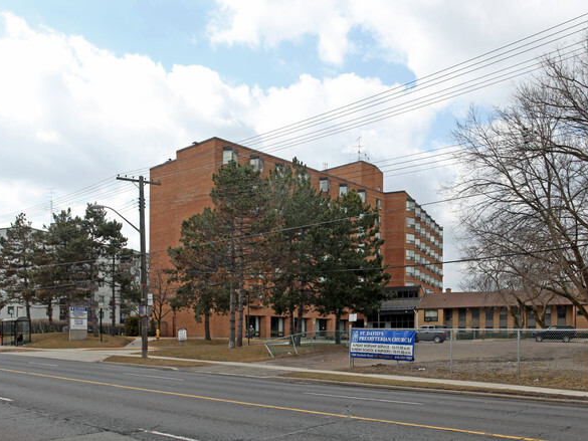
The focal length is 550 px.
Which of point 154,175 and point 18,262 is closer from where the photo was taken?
point 18,262

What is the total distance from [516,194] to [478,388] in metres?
12.2

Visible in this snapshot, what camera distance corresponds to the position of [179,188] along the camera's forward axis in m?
69.8

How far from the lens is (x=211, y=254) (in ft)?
117

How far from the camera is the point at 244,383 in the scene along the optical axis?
64.3 feet

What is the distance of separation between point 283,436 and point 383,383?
1105 centimetres

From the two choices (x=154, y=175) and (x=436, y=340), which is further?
(x=154, y=175)

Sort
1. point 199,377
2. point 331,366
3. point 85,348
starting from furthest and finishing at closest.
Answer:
point 85,348 → point 331,366 → point 199,377

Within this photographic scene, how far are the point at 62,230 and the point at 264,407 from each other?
49.4 m

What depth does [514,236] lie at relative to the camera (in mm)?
26794

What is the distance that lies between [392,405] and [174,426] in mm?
5978

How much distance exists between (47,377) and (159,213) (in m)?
53.5

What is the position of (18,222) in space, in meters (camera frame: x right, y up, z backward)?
(-31.64, -0.23, -62.83)

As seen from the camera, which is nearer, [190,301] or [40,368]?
[40,368]

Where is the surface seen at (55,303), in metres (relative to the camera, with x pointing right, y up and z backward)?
(-25.76, -9.02, -59.12)

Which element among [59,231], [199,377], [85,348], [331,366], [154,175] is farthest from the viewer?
[154,175]

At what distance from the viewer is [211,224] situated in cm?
3599

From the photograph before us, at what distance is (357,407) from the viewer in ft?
42.4

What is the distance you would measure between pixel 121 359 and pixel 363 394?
19287 mm

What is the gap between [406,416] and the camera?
11567mm

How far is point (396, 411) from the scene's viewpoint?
40.6 feet

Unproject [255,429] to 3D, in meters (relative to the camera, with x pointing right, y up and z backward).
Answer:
(-0.68, -3.70, -9.67)

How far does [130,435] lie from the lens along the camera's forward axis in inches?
357
